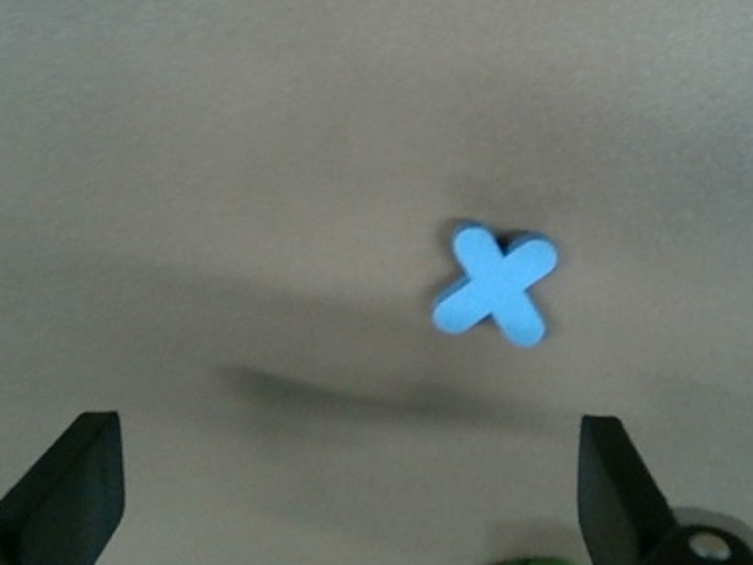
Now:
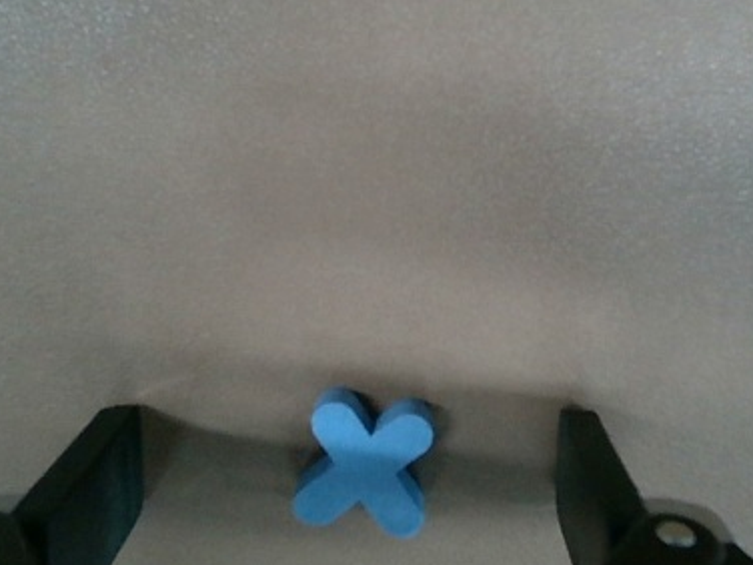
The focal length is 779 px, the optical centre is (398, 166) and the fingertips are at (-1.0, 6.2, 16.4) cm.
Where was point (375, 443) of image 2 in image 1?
[508, 264]
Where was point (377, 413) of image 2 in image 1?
[506, 242]
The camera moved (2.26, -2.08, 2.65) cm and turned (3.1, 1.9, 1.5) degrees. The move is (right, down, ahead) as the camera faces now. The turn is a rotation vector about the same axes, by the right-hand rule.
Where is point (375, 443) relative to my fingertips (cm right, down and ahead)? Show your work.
Same point in image 1: (508, 264)
Lens distortion: small
With the camera's turn undone = (508, 264) rotated by (-3.1, -1.9, -1.5) degrees = (486, 304)
Parallax in y = 304 − 443 = -139 px
Pixels from centre = 304 − 166 = 138 px
Depth = (focal length × move down − pixels from centre × move ahead) ÷ parallax = (779 × (-2.08) − 138 × 2.65) ÷ (-139) = (-1620.32 − 365.7) ÷ (-139) = -1986.02 ÷ (-139) = 14.3 cm
Right of the camera = (x − centre x) × depth ÷ focal length = (375 − 398) × 14.3 ÷ 779 = -0.4 cm
Down from the camera = (y − centre y) × depth ÷ focal length = (443 − 166) × 14.3 ÷ 779 = 5.1 cm
Offset = (right, down, depth) − fingertips = (-0.4, 5.1, 14.3) − (-1.0, 6.2, 16.4) = (0.6, -1.1, -2.1) cm
Between the fingers? maybe
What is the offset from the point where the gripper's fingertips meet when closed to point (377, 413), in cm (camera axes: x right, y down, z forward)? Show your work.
Same point in image 1: (506, 242)
Lens distortion: small
With the camera's turn undone = (506, 242) rotated by (-3.1, -1.9, -1.5) degrees = (483, 282)
Parallax in y = 282 − 413 = -131 px
Pixels from centre = 282 − 166 = 116 px
Depth = (focal length × move down − pixels from centre × move ahead) ÷ parallax = (779 × (-2.08) − 116 × 2.65) ÷ (-131) = (-1620.32 − 307.4) ÷ (-131) = -1927.72 ÷ (-131) = 14.7 cm
Right of the camera = (x − centre x) × depth ÷ focal length = (377 − 398) × 14.7 ÷ 779 = -0.4 cm
Down from the camera = (y − centre y) × depth ÷ focal length = (413 − 166) × 14.7 ÷ 779 = 4.7 cm
Offset = (right, down, depth) − fingertips = (-0.4, 4.7, 14.7) − (-1.0, 6.2, 16.4) = (0.6, -1.5, -1.7) cm
Between the fingers? maybe
